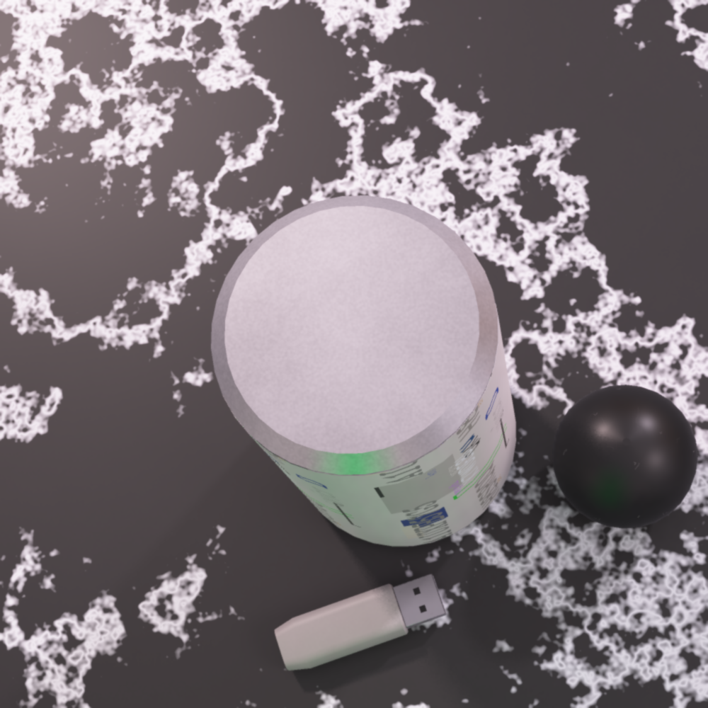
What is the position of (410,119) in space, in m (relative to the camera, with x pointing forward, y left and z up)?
(0.522, -0.017, 0.073)

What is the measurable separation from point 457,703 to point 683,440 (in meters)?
0.099

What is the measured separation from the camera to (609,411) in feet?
1.486

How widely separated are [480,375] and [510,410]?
7.3cm

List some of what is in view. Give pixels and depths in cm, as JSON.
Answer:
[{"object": "can", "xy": [369, 367], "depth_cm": 37.7}, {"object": "USB stick", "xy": [358, 622], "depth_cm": 47.5}]

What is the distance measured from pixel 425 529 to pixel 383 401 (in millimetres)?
94

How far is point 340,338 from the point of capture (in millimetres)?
379

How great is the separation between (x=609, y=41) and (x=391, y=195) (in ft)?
0.271

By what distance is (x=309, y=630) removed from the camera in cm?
47.6

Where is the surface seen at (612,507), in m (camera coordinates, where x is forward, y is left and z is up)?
(0.453, -0.070, -0.041)

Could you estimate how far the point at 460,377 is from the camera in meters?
0.374

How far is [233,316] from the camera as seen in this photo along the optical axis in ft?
1.259

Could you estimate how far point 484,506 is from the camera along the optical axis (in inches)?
18.82

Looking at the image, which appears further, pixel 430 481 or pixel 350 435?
pixel 430 481

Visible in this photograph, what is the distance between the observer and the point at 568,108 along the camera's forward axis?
0.516m

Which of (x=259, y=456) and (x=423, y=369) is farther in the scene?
(x=259, y=456)

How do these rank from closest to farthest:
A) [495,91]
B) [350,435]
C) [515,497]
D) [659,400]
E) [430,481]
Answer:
[350,435] < [430,481] < [659,400] < [515,497] < [495,91]

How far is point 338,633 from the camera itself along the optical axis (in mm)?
475
